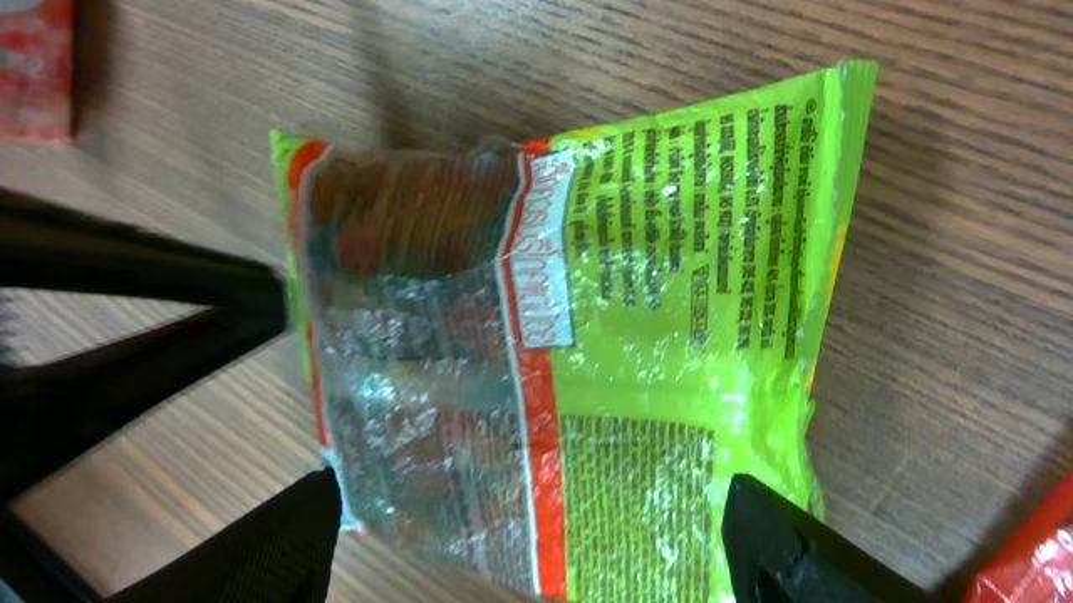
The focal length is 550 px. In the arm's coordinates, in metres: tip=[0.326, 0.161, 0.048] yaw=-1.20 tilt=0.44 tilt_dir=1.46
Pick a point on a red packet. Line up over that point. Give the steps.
Red packet: at (46, 123)
Spot straight below the gripper: (598, 408)
Gap right in the image: about -0.243 m
Gap up in the image: about 0.076 m
Image right, in the arm's axes = (cos(yaw), sin(yaw)) = (cos(-1.20), sin(-1.20)) = (0.362, -0.932)
Image up, in the arm's axes = (-sin(yaw), cos(yaw)) = (0.932, 0.362)
Move = gap right * image right + gap up * image up = -0.243 * (0.362, -0.932) + 0.076 * (0.932, 0.362) = (-0.017, 0.254) m
Target = tip + move = (0.326, 0.161) + (-0.017, 0.254) = (0.309, 0.415) m
Length of the move = sqrt((-0.017)^2 + 0.254^2) = 0.255 m
Already lined up (within 0.02 m)? 0.255 >= 0.02, so no
